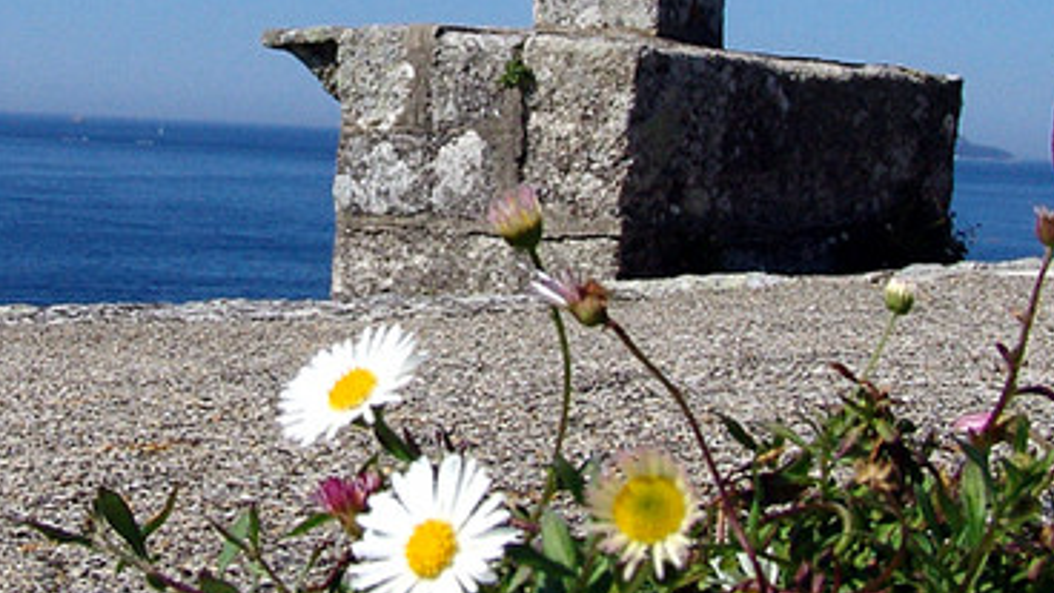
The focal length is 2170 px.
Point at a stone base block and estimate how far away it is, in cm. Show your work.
Position in the image: (622, 156)
Edges: (342, 144), (949, 173)
Apparent span = √((949 − 342)² + (173 − 144)²) = 608 px
Real span ≈ 102.7 cm
Distance = focal length × real span ÷ apparent span = 2170 × 102.7 ÷ 608 = 366.5 cm
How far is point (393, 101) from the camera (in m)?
3.716
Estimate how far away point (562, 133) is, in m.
3.516
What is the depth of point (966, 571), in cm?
116.0
